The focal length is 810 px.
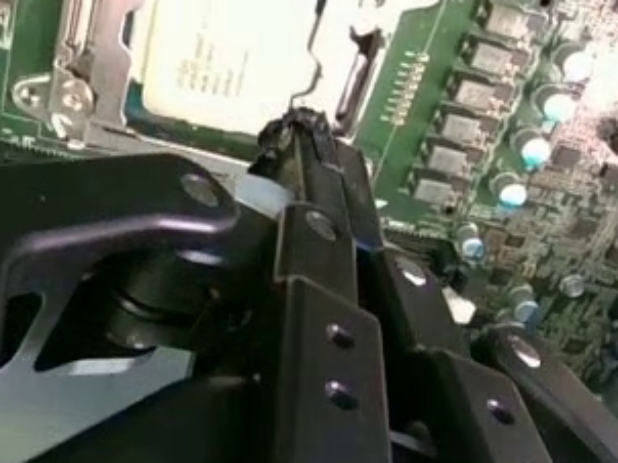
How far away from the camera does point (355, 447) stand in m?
0.079

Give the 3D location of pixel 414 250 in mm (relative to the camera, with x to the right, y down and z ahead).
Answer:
(32, 6, 251)

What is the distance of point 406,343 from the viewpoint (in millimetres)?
111

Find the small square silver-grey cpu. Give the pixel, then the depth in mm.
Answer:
(224, 44), 206 mm

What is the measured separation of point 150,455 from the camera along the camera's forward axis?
7.6cm

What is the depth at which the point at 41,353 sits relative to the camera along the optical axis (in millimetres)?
103

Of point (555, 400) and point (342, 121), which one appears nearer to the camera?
point (555, 400)

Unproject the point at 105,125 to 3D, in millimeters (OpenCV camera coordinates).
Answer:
(-56, -29, 219)

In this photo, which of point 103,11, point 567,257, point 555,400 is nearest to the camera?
point 555,400

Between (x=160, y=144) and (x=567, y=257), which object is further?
(x=567, y=257)

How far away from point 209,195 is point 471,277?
143 millimetres

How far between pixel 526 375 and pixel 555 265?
15.6 cm

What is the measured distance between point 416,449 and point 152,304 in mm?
40

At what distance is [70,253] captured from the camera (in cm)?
9.3

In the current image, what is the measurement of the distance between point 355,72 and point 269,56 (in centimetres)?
2.4

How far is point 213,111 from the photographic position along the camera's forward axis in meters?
0.217

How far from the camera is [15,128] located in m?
0.223

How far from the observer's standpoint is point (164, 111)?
0.215 metres
